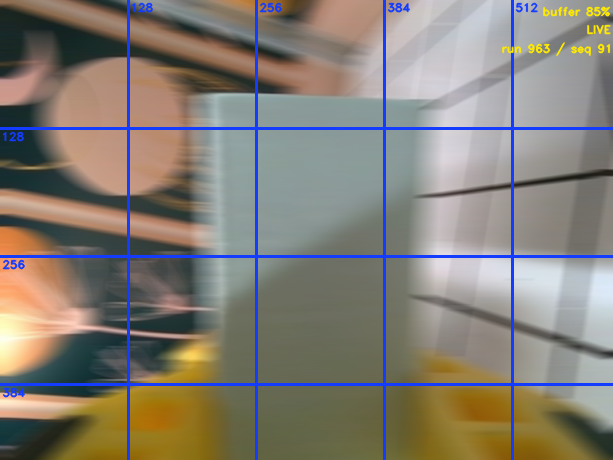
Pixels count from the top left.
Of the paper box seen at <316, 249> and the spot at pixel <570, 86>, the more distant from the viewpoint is the spot at pixel <570, 86>.
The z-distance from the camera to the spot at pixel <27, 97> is 651 millimetres.
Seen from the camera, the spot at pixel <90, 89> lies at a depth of 676 millimetres.
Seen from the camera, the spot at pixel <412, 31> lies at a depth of 501 millimetres.
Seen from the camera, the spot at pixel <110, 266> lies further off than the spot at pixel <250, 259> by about 622 millimetres.
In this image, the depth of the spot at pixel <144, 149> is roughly 701 millimetres.
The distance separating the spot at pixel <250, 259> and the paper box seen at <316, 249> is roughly 12 millimetres.
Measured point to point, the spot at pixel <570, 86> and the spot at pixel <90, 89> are 727 millimetres apart.
